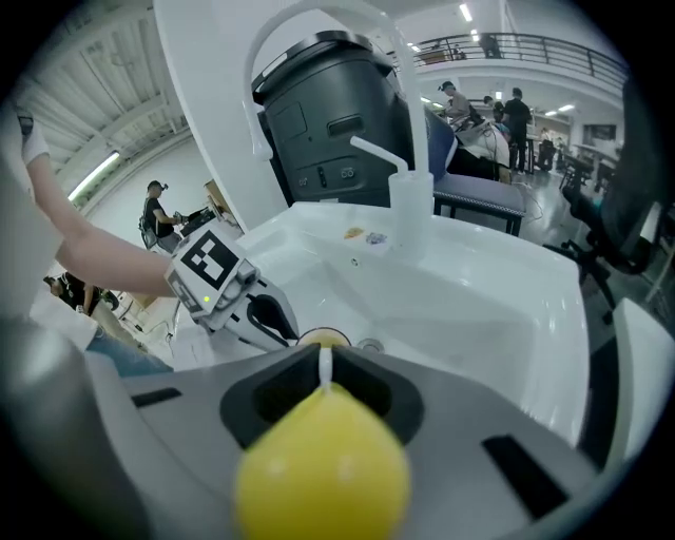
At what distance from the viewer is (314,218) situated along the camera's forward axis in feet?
1.429

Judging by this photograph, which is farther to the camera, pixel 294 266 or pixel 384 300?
pixel 294 266

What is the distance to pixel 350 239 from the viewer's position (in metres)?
0.310

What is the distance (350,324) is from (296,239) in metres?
0.272

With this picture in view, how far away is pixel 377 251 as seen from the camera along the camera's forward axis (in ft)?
0.854

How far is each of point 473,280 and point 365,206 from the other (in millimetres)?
255

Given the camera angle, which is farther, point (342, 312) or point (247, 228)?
point (247, 228)

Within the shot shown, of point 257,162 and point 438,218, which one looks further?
point 257,162

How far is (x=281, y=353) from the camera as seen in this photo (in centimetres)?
8.7

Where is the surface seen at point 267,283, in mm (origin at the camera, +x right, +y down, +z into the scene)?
(-95, 24, 234)

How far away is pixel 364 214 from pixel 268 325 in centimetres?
29.1

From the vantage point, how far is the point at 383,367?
7.1 cm

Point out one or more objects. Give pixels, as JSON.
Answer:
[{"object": "brush", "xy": [322, 476]}]

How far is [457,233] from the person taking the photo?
203 mm

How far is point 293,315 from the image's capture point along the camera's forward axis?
0.241 metres

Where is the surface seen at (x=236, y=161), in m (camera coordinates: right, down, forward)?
(-0.392, -0.449, 0.544)

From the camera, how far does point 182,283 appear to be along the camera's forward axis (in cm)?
12.4

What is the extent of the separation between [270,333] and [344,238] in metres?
0.221
